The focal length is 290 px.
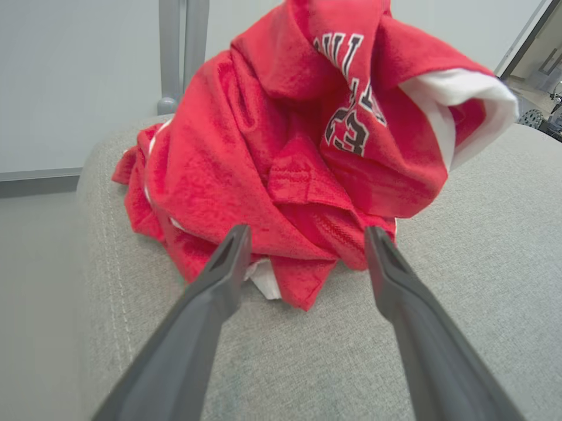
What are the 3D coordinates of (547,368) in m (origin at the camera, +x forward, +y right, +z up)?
(0.194, 0.196, -0.117)

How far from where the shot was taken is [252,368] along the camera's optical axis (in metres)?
0.162

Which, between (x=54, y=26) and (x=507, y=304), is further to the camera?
(x=54, y=26)

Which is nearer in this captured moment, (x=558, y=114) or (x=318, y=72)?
(x=318, y=72)

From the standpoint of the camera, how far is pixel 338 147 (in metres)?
0.135

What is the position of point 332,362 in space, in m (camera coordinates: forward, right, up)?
(0.171, 0.031, -0.092)

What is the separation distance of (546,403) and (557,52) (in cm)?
462.1

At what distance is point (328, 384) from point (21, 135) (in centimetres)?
65.4

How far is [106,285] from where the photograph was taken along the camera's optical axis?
0.207 m

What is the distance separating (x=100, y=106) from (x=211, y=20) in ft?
0.846

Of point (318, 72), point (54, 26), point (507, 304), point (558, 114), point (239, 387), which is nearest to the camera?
point (318, 72)

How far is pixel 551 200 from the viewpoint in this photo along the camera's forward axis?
1.256ft

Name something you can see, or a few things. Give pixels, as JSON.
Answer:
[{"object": "lettered garment", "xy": [350, 93]}]

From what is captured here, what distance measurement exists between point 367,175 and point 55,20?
553 millimetres

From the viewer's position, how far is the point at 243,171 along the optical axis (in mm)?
142

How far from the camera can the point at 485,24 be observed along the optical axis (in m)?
0.746

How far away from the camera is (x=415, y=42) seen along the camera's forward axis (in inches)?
4.20

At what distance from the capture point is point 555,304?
240 mm
